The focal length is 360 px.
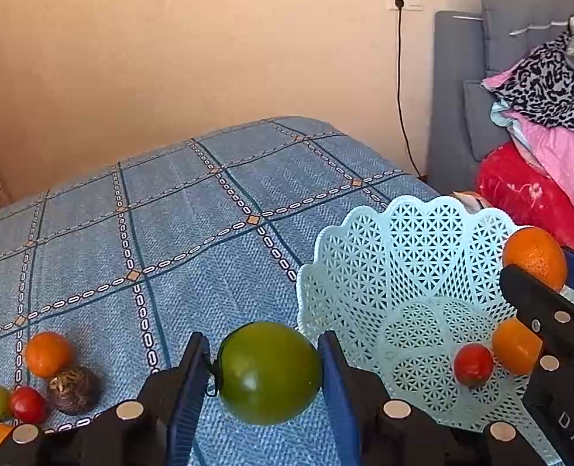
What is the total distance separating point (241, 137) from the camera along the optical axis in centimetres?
52.9

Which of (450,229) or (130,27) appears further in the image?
(130,27)

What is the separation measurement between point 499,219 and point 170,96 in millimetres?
1037

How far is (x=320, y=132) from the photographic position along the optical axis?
507 millimetres

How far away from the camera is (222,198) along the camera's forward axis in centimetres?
39.1

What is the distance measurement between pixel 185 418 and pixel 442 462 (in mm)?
59

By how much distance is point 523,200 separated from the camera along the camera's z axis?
1.118 meters

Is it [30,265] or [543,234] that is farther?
[30,265]

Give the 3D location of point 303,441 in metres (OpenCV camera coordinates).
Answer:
(0.011, 0.123, 0.188)

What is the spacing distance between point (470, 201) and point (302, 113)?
0.658 metres

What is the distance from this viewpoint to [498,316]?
0.785ft

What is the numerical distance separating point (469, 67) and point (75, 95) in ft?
4.851

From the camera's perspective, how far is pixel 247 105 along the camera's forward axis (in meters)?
1.161

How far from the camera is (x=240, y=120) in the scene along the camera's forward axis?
3.878ft

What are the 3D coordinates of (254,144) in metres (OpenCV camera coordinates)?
(-0.045, -0.125, 0.496)

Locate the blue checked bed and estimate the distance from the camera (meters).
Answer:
(80, 273), 0.313 meters

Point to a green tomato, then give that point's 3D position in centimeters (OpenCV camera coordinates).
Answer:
(270, 373), at (-0.4, 4.0, 9.6)

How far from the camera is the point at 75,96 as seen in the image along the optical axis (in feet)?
2.969

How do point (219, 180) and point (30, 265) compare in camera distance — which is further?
point (219, 180)
